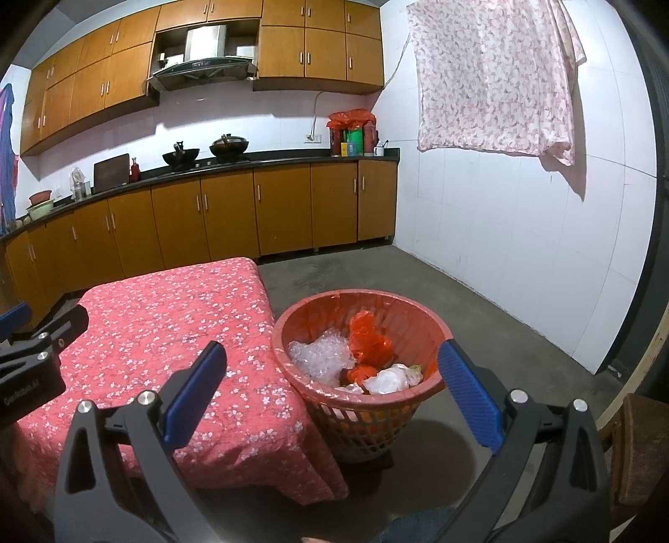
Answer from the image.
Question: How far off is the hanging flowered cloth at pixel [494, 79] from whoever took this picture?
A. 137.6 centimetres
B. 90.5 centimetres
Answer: B

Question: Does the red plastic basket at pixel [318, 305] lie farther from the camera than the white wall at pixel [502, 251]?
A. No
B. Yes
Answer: A

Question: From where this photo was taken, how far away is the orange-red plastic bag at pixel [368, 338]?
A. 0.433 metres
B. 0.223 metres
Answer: A

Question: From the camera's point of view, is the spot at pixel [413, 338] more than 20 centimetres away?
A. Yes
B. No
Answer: A

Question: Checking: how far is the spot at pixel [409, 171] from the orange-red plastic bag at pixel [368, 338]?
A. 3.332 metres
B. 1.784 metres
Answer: B

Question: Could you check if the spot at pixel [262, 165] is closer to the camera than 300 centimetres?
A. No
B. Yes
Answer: B

